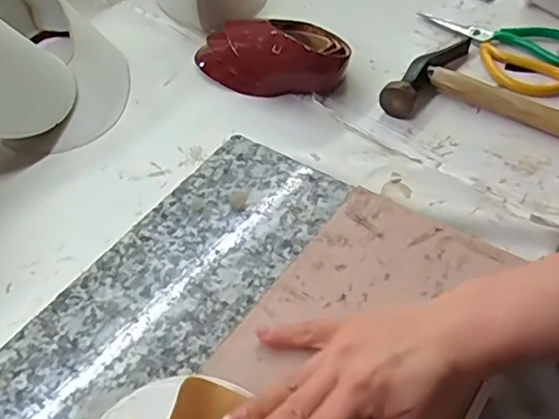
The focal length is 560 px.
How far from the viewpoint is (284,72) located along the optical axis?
56.1 cm

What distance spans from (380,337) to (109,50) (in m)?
0.50

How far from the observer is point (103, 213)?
496 millimetres

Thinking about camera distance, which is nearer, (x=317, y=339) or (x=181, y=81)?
(x=317, y=339)

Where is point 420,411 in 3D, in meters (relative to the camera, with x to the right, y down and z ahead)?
(0.075, 0.107, 0.296)

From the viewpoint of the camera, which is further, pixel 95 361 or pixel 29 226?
pixel 29 226

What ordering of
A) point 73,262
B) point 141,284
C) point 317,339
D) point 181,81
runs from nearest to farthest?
point 317,339 → point 141,284 → point 73,262 → point 181,81

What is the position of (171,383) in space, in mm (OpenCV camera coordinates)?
(-69, 111, 357)

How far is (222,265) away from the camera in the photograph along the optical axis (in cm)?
41.8

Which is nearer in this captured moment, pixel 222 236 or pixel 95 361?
pixel 95 361

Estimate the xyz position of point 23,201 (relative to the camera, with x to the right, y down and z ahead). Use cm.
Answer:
(-23.4, -0.7, 51.1)

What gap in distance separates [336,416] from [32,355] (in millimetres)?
216

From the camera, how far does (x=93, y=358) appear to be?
376mm

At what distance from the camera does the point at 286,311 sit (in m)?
0.39

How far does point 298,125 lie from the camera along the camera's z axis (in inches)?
21.71

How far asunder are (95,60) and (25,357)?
364 mm

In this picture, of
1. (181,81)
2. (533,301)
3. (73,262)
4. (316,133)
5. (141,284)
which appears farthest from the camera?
(181,81)

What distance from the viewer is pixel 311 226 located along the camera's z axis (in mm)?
436

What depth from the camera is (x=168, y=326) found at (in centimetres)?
38.8

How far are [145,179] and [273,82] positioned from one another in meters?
0.17

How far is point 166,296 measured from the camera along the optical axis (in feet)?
1.32

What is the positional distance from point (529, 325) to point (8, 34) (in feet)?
1.75

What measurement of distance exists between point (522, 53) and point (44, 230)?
51.1 centimetres
